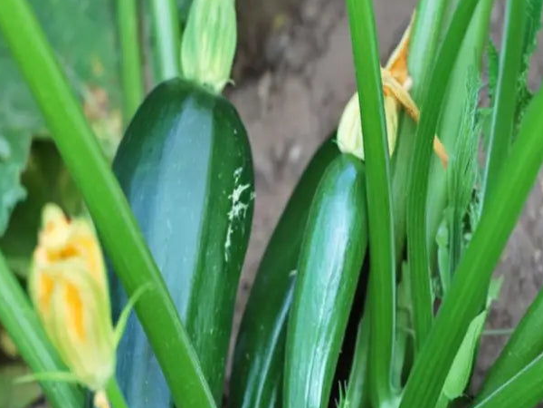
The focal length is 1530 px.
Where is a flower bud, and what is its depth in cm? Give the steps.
Location: (73, 296)
Opposite edges: (52, 204), (95, 389)
Size in pixels = sqrt((95 - 52)^2 + (389 - 204)^2) = 190 px
Actual size ≈ 7.1 cm
Depth = focal length * actual size / size in pixels = 1530 * 7.1 / 190 = 57.2 cm
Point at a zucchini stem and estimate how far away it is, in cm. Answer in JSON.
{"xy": [427, 140], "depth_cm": 75.6}
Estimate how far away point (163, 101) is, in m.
0.85
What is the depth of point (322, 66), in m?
1.08
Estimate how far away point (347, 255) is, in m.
0.82
